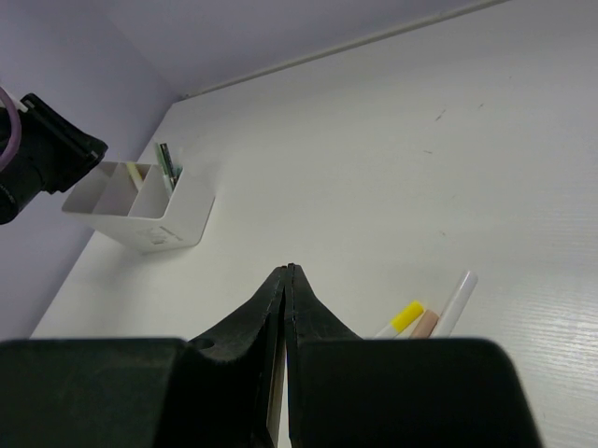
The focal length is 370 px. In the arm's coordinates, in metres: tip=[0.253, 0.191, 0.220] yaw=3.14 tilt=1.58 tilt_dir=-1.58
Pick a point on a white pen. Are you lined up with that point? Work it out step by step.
White pen: at (456, 300)
Spot straight below the gripper: (428, 396)
Gap right in the image: about 0.040 m
Gap up in the image: about 0.068 m
Image right, in the arm's axes = (cos(yaw), sin(yaw)) = (cos(3.14), sin(3.14)) = (-1.000, 0.002)
Image up, in the arm's axes = (-sin(yaw), cos(yaw)) = (-0.002, -1.000)
Move = gap right * image right + gap up * image up = 0.040 * (-1.000, 0.002) + 0.068 * (-0.002, -1.000) = (-0.040, -0.068) m
Target = tip + move = (0.253, 0.191) + (-0.040, -0.068) = (0.213, 0.123) m
Length of the move = sqrt((-0.040)^2 + (-0.068)^2) = 0.079 m
Lined up (within 0.02 m)? 0.079 >= 0.02, so no
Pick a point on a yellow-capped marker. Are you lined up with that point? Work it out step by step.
Yellow-capped marker: at (407, 317)
Spot straight below the gripper: (428, 396)
Gap right in the image: about -0.002 m
Gap up in the image: about 0.063 m
Image right, in the arm's axes = (cos(yaw), sin(yaw)) = (cos(3.14), sin(3.14)) = (-1.000, 0.002)
Image up, in the arm's axes = (-sin(yaw), cos(yaw)) = (-0.002, -1.000)
Move = gap right * image right + gap up * image up = -0.002 * (-1.000, 0.002) + 0.063 * (-0.002, -1.000) = (0.002, -0.063) m
Target = tip + move = (0.253, 0.191) + (0.002, -0.063) = (0.255, 0.128) m
Length of the move = sqrt(0.002^2 + (-0.063)^2) = 0.063 m
Lined up (within 0.02 m)? 0.063 >= 0.02, so no
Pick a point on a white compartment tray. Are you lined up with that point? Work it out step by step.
White compartment tray: at (141, 211)
Spot straight below the gripper: (428, 396)
Gap right in the image: about -0.307 m
Gap up in the image: about 0.265 m
Image right, in the arm's axes = (cos(yaw), sin(yaw)) = (cos(3.14), sin(3.14)) = (-1.000, 0.002)
Image up, in the arm's axes = (-sin(yaw), cos(yaw)) = (-0.002, -1.000)
Move = gap right * image right + gap up * image up = -0.307 * (-1.000, 0.002) + 0.265 * (-0.002, -1.000) = (0.306, -0.266) m
Target = tip + move = (0.253, 0.191) + (0.306, -0.266) = (0.559, -0.075) m
Length of the move = sqrt(0.306^2 + (-0.266)^2) = 0.405 m
Lined up (within 0.02 m)? 0.405 >= 0.02, so no
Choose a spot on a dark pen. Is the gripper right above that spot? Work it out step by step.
Dark pen: at (168, 160)
Spot straight below the gripper: (428, 396)
Gap right in the image: about -0.253 m
Gap up in the image: about 0.318 m
Image right, in the arm's axes = (cos(yaw), sin(yaw)) = (cos(3.14), sin(3.14)) = (-1.000, 0.002)
Image up, in the arm's axes = (-sin(yaw), cos(yaw)) = (-0.002, -1.000)
Move = gap right * image right + gap up * image up = -0.253 * (-1.000, 0.002) + 0.318 * (-0.002, -1.000) = (0.252, -0.319) m
Target = tip + move = (0.253, 0.191) + (0.252, -0.319) = (0.505, -0.128) m
Length of the move = sqrt(0.252^2 + (-0.319)^2) = 0.407 m
Lined up (within 0.02 m)? 0.407 >= 0.02, so no
